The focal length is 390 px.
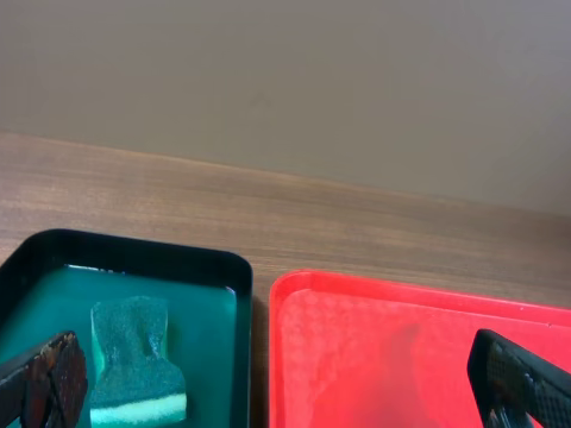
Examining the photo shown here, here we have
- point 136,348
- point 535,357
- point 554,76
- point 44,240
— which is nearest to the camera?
point 535,357

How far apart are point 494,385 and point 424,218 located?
541 millimetres

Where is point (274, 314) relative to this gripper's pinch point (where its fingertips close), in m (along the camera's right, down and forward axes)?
(-0.007, 0.052, 0.234)

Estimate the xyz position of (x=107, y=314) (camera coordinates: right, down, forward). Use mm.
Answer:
(-127, 72, 273)

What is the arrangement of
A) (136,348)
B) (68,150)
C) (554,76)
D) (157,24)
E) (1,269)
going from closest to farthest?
(136,348) < (1,269) < (157,24) < (68,150) < (554,76)

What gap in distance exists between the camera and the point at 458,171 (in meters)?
0.675

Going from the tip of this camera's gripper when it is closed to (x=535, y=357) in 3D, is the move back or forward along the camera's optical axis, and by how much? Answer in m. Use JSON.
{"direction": "back", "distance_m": 0.018}

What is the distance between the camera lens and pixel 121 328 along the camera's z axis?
265mm

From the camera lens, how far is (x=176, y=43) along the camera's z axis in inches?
20.44

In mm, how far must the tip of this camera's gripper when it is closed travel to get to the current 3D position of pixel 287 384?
213

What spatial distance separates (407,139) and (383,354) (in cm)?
40.2

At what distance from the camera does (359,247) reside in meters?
0.485

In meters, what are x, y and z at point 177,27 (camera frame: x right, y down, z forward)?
(-0.144, -0.248, 0.510)

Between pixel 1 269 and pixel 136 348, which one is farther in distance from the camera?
pixel 1 269

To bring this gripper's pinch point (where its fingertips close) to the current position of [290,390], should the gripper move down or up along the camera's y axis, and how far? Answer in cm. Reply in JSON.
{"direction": "down", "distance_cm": 9.6}

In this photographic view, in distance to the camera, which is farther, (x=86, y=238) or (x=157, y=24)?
(x=157, y=24)

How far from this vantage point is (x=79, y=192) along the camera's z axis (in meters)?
0.458

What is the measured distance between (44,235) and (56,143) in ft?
0.989

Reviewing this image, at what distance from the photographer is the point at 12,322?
0.278 metres

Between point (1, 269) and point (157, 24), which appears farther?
point (157, 24)

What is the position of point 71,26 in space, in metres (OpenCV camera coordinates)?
(-0.279, -0.245, 0.495)

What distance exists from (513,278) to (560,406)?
0.499 m

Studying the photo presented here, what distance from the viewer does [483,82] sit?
23.54 inches

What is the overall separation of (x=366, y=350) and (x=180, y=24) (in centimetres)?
45.9

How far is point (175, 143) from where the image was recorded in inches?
23.22

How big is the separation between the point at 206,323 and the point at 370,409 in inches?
5.61

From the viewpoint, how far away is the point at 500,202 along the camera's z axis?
720mm
